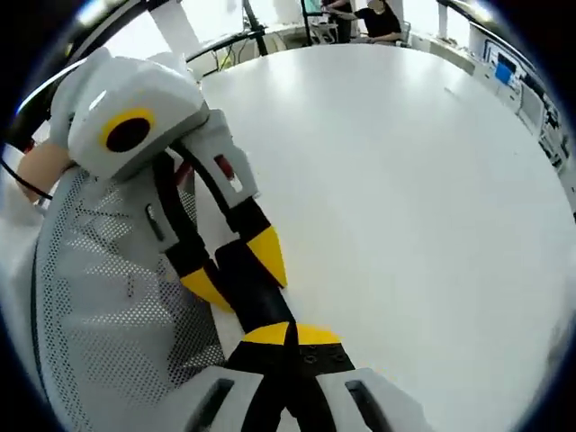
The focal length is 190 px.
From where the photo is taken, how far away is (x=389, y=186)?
0.165m

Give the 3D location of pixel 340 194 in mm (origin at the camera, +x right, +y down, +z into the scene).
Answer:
(48, -35, 171)

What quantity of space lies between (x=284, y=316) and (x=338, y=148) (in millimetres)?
180

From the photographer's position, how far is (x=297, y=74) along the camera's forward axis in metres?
0.311

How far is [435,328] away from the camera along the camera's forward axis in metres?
0.107

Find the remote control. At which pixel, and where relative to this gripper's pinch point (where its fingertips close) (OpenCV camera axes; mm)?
(252, 288), offset (-38, -15, 3)

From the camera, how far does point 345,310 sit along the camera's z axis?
0.434 ft

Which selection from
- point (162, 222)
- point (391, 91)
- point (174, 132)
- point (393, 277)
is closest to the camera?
point (174, 132)

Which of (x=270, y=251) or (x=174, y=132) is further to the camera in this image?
(x=270, y=251)

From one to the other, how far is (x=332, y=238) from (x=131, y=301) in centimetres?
22.3

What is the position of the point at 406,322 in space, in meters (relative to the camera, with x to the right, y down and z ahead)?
(0.093, 0.071, 0.117)

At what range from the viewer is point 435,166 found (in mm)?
164

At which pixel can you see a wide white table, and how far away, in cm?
[405, 180], 16.5 cm

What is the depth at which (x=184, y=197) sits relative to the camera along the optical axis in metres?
0.205

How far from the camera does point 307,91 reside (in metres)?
0.265

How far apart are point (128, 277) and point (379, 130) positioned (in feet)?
1.165

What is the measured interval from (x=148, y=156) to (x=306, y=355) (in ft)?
0.430

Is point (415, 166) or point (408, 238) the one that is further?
point (415, 166)

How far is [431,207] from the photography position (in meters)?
0.148
